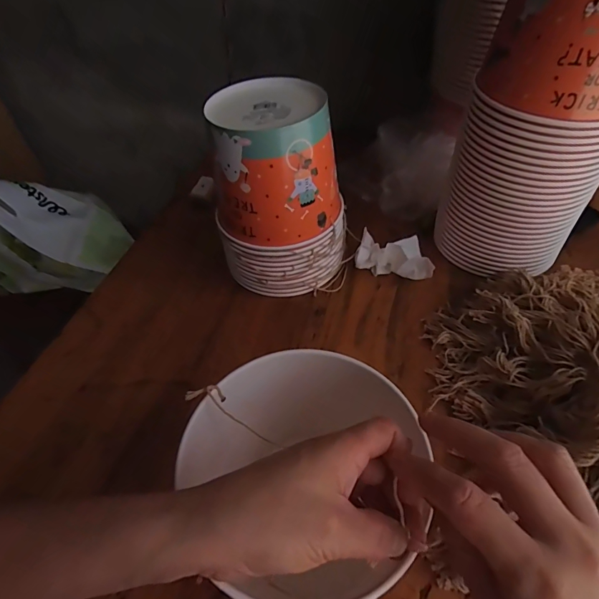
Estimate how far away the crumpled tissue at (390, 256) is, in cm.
53.0
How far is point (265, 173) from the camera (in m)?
0.42
